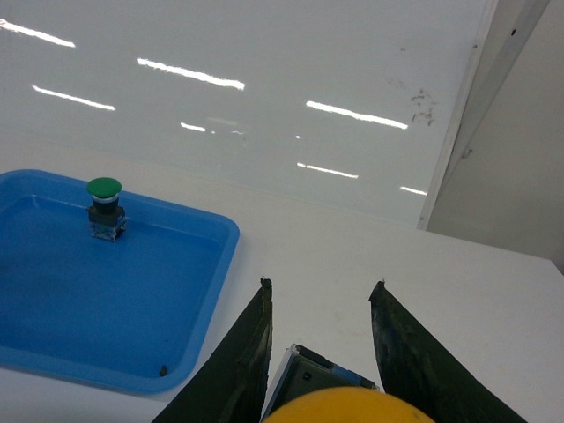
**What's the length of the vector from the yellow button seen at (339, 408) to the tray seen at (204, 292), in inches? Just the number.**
15.0

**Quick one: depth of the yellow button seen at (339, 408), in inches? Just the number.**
2.4

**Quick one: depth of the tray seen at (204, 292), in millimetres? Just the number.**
423

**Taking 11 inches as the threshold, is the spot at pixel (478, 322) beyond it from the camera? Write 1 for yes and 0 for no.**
1

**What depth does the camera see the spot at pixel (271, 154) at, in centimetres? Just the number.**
64.1

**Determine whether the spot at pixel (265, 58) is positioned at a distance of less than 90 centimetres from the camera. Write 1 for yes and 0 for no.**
1

